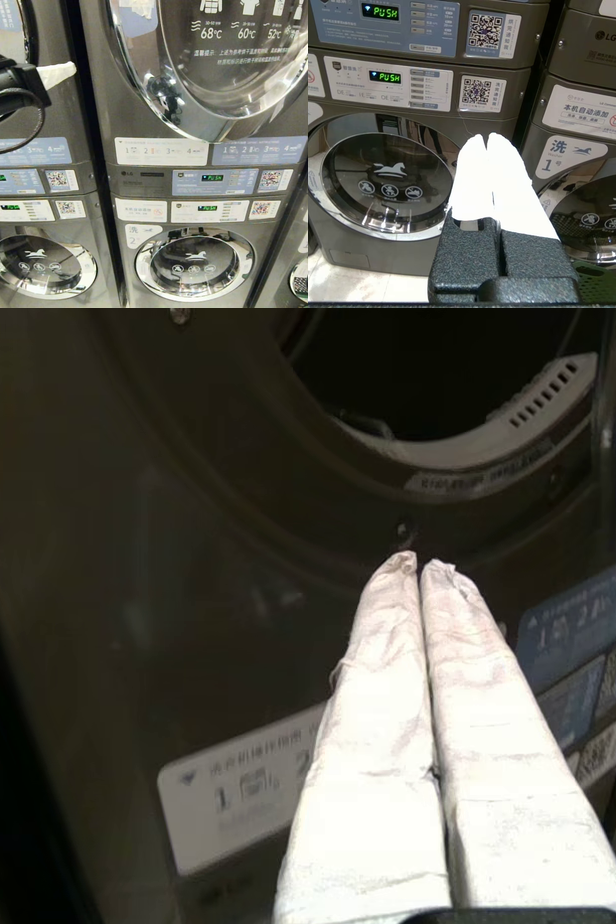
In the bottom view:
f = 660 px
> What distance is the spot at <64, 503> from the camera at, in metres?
Approximately 0.299 m
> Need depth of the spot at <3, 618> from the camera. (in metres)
Approximately 0.308 m
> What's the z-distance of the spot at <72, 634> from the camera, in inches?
Approximately 12.9 in
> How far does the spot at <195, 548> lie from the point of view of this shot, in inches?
Approximately 13.6 in
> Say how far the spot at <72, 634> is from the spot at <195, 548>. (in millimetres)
Approximately 73 mm
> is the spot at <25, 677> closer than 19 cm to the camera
No
